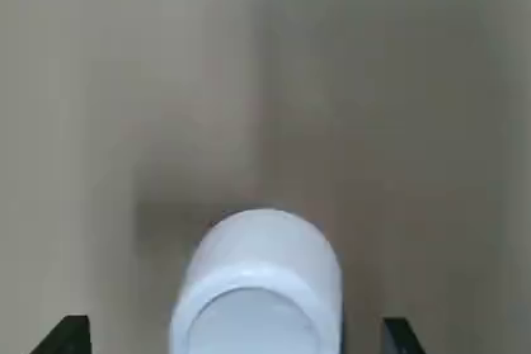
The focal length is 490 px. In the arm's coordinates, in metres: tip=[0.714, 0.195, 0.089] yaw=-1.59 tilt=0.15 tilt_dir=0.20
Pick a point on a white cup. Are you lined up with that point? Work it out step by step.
White cup: at (255, 327)
Going straight down, the gripper lands at: (239, 325)
Error right in the image ~ 0.005 m
Error up in the image ~ -0.001 m
Image right, in the arm's axes = (cos(yaw), sin(yaw)) = (cos(-1.59), sin(-1.59)) = (-0.019, -1.000)
Image up, in the arm's axes = (-sin(yaw), cos(yaw)) = (1.000, -0.019)
Move = error right * image right + error up * image up = 0.005 * (-0.019, -1.000) + (-0.001) * (1.000, -0.019) = (-0.001, -0.005) m
New position = tip + move = (0.714, 0.195) + (-0.001, -0.005) = (0.713, 0.190) m
Distance to move = sqrt((-0.001)**2 + (-0.005)**2) = 0.005 m
Lined up (within 0.02 m)? 0.005 < 0.02, so yes
